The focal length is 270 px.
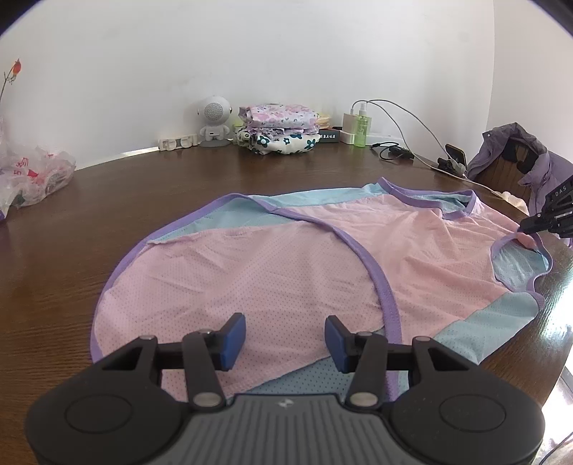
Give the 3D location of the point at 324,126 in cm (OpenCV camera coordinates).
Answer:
(10.9, -37.7, 68.3)

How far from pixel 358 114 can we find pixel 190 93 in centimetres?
46.2

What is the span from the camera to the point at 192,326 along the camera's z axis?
0.163 meters

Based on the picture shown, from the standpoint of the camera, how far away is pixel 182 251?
0.758ft

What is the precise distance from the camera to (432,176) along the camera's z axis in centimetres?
50.6

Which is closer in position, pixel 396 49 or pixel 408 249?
pixel 408 249

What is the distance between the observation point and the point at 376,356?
3.24 inches

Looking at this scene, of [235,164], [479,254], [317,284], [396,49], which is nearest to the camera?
[317,284]

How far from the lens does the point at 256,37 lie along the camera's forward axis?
0.522 m

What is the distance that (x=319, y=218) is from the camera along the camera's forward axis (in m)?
0.291

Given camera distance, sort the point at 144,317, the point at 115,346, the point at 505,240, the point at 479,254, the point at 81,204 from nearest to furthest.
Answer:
the point at 115,346, the point at 144,317, the point at 479,254, the point at 505,240, the point at 81,204

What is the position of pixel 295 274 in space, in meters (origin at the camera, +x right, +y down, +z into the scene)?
(0.007, 0.013, 0.214)

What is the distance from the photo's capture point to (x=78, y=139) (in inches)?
19.62

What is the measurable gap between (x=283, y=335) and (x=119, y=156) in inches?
27.37

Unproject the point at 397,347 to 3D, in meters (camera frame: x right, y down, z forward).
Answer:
(0.043, 0.034, 0.094)

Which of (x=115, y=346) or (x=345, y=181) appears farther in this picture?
(x=345, y=181)

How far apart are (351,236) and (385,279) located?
0.069m

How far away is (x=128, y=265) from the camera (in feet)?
0.692

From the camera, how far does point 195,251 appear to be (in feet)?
0.756

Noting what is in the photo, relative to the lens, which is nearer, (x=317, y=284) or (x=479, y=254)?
(x=317, y=284)

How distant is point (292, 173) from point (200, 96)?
0.395m

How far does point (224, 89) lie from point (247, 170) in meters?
0.345

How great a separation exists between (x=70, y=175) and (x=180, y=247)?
1.605 ft
